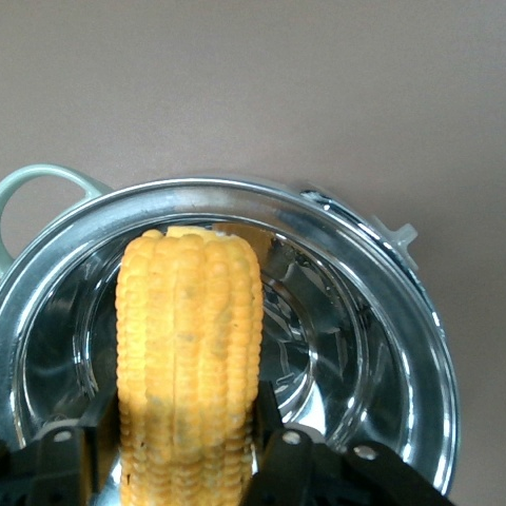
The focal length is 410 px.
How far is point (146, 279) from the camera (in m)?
0.135
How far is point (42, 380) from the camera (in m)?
0.222
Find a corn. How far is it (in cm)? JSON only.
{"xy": [190, 284], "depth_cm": 13.2}
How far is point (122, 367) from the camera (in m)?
0.140
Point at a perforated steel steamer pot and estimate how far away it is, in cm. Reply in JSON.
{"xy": [356, 363], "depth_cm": 22.5}
